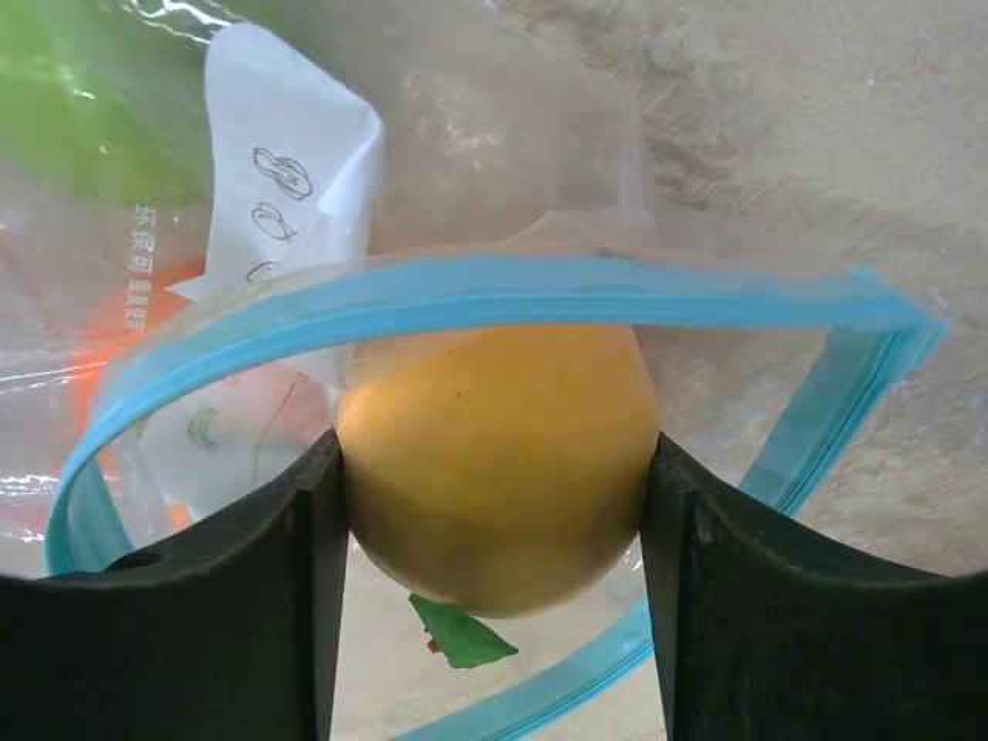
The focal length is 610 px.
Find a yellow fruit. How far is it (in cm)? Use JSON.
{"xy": [499, 454], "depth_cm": 11.3}
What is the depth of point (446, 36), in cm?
15.4
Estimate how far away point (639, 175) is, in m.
0.157
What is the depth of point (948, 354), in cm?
15.6
